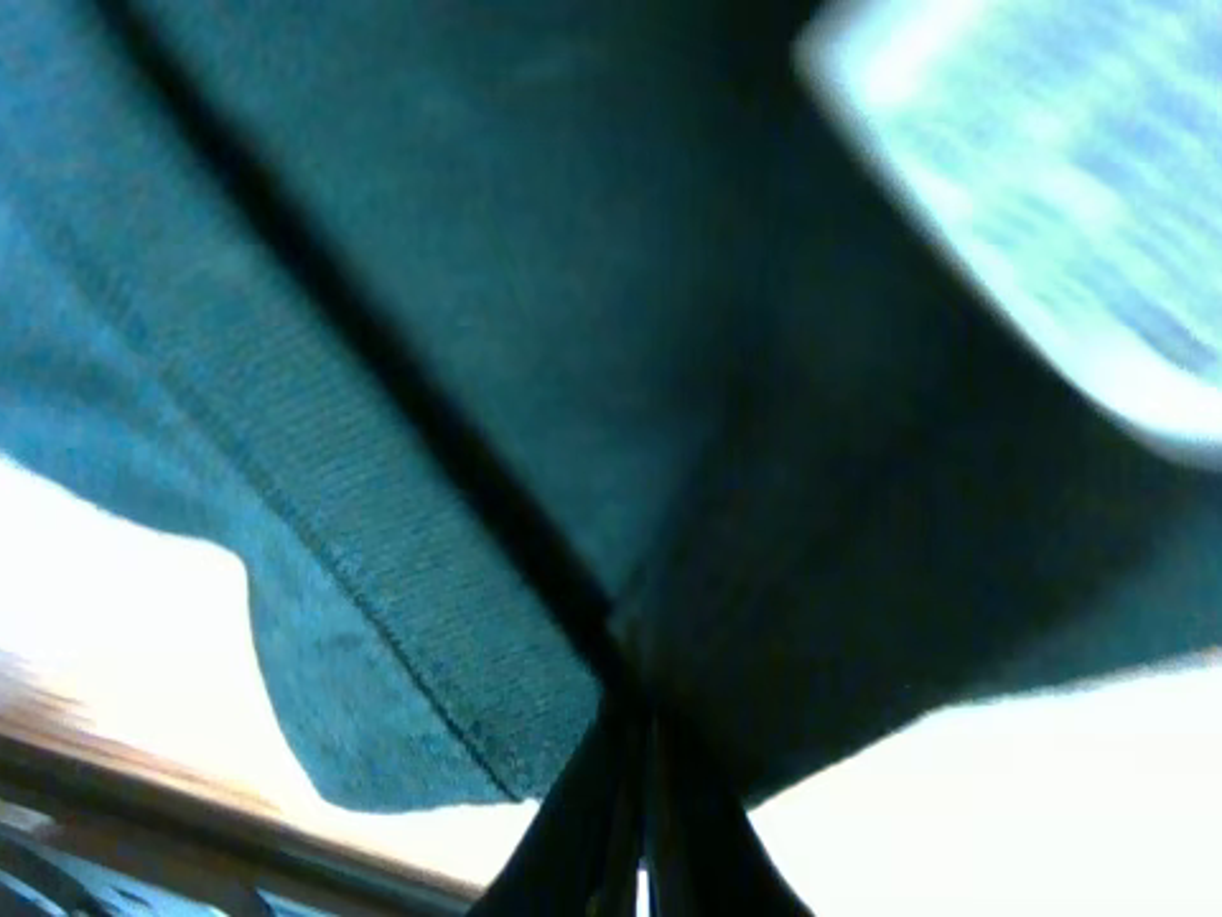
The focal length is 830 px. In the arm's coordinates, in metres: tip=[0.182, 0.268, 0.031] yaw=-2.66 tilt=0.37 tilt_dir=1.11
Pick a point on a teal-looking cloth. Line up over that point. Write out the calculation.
Teal-looking cloth: pixel (418, 383)
Going straight down, the gripper lands at: (714, 549)
Offset right in the image ≈ -0.048 m
Offset up in the image ≈ 0.019 m
Image right, in the arm's axes = (cos(yaw), sin(yaw)) = (cos(-2.66), sin(-2.66)) = (-0.886, -0.463)
Image up, in the arm's axes = (-sin(yaw), cos(yaw)) = (0.463, -0.886)
Move = offset right × image right + offset up × image up = -0.048 × (-0.886, -0.463) + 0.019 × (0.463, -0.886) = (0.051, 0.005) m
New position = tip + move = (0.182, 0.268) + (0.051, 0.005) = (0.233, 0.273) m
Distance to move = √(0.051² + 0.005²) = 0.051 m
Lined up before moving (within 0.02 m)? 0.051 ≥ 0.02, so no
